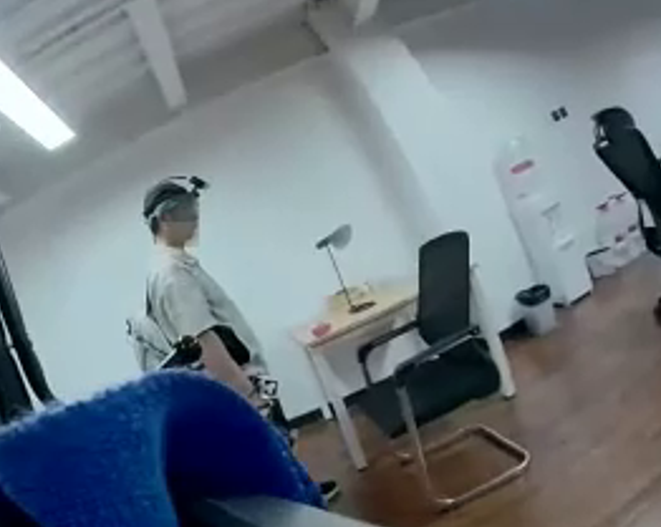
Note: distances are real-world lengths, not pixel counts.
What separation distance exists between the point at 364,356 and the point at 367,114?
80.63 inches

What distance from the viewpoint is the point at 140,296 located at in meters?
2.65

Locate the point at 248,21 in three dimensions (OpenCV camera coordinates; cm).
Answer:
(-48.8, -192.6, 281.2)

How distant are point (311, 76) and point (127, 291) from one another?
2312mm

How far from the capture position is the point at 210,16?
250.1 centimetres

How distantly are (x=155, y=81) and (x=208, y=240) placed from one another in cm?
142.9

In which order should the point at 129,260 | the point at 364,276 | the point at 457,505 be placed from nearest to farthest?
1. the point at 457,505
2. the point at 129,260
3. the point at 364,276

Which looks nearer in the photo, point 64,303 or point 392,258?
point 64,303

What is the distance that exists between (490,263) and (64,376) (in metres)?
3.49

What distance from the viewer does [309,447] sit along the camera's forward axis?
2.51 m

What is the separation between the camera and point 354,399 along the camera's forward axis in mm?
3012

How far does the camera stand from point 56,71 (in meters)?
1.97

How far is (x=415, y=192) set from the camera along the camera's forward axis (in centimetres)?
314.1

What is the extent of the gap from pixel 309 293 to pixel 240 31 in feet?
7.09

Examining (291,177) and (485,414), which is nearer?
(485,414)

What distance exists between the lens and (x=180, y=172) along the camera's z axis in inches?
110.34

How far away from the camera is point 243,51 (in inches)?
117.97

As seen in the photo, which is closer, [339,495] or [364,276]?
[339,495]

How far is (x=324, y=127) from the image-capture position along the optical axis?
10.314ft

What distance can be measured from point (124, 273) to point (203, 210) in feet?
2.60

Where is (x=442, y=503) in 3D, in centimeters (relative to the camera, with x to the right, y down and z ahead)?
(51.5, 91.2, 148.3)

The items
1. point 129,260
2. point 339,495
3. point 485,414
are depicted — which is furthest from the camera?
point 129,260

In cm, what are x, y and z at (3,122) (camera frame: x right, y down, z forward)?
(-220.2, -112.7, 197.6)
